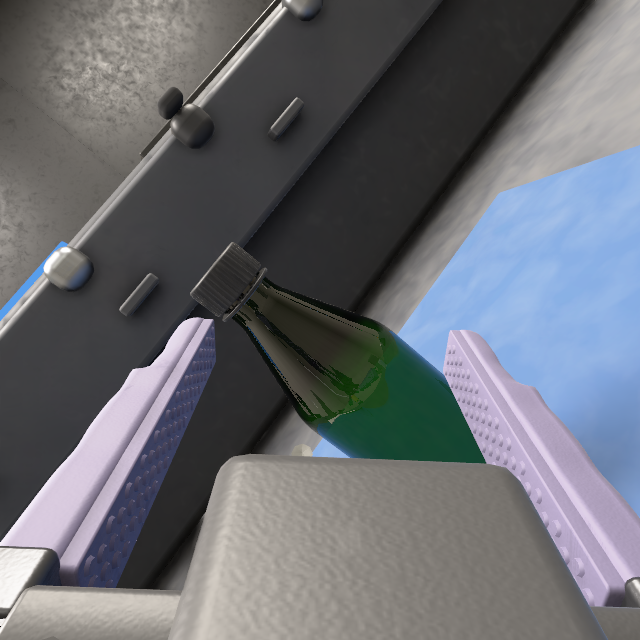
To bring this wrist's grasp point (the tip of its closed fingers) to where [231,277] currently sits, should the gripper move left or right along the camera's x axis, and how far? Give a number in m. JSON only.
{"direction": "left", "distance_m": 0.040}

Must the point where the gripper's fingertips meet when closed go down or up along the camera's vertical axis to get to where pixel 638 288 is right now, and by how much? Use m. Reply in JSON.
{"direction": "up", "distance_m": 0.028}

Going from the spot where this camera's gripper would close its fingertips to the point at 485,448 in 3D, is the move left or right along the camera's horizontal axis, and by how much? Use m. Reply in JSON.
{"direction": "right", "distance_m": 0.040}

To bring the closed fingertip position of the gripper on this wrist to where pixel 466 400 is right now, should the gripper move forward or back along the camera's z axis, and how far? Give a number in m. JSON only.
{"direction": "back", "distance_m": 0.026}

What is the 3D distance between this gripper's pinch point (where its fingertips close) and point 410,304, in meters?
0.446

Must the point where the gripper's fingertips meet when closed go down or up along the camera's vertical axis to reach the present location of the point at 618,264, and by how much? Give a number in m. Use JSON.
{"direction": "up", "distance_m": 0.046}

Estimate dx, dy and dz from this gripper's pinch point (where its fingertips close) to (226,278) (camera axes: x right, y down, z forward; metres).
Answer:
(-0.042, -0.026, 0.026)

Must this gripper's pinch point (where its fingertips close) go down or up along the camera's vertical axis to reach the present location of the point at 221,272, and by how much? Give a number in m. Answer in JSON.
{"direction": "up", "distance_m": 0.028}

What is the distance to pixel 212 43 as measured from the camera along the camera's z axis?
281.1 centimetres

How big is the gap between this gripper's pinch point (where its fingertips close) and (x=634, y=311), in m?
0.214

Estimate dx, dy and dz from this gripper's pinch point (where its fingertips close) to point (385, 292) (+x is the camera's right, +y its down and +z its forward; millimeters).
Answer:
(93, -50, 536)

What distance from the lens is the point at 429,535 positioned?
4.0 cm

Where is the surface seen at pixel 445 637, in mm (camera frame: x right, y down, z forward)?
(9, 22, 32)

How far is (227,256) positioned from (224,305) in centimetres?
2.0

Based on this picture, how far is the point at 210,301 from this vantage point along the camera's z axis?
19.9 centimetres

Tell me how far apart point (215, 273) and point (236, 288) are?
10 millimetres

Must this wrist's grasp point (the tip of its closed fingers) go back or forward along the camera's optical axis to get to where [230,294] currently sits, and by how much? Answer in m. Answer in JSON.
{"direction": "forward", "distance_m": 0.028}

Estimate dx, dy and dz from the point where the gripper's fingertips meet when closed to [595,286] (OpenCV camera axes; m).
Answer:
(0.182, -0.032, 0.154)

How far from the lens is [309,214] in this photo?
716 millimetres

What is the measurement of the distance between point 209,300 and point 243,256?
0.023m
